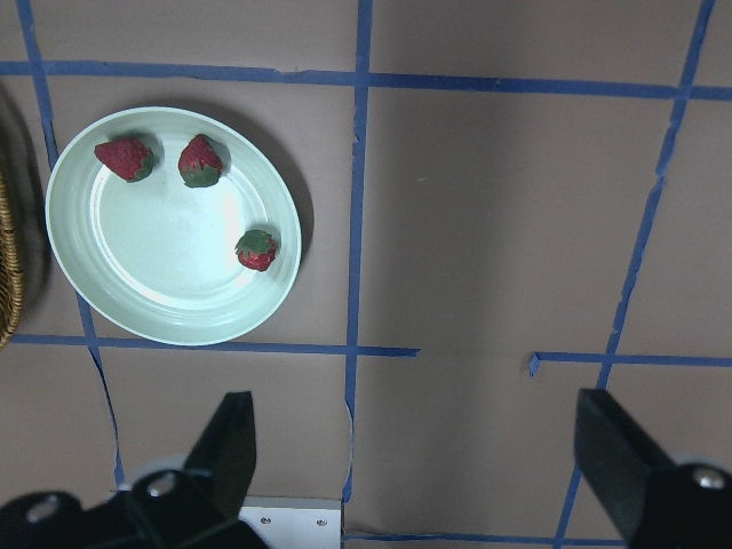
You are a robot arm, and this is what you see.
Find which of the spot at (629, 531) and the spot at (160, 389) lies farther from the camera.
The spot at (160, 389).
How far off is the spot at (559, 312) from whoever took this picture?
470 mm.
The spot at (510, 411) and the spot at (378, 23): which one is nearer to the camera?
The spot at (378, 23).
